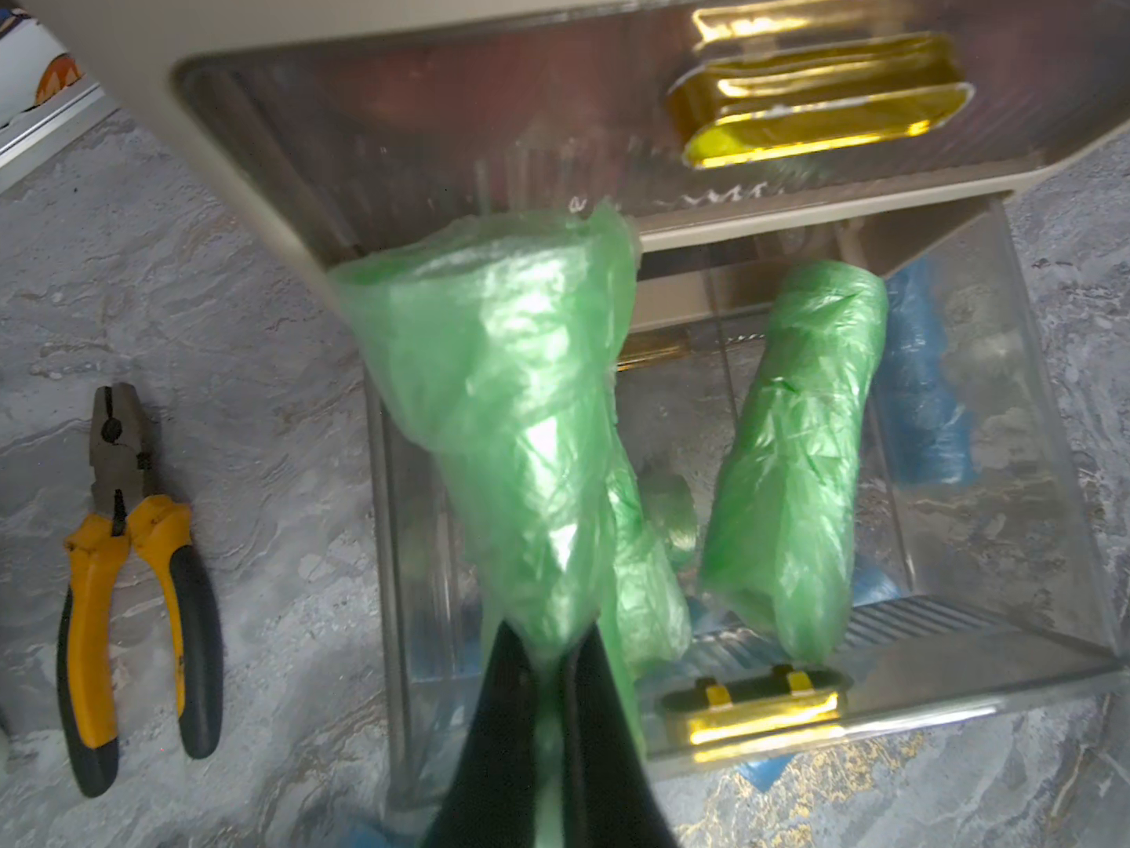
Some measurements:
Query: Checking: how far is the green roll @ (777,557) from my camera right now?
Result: Looks like 5.9 inches.
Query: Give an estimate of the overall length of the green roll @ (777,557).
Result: 4.3 inches or so.
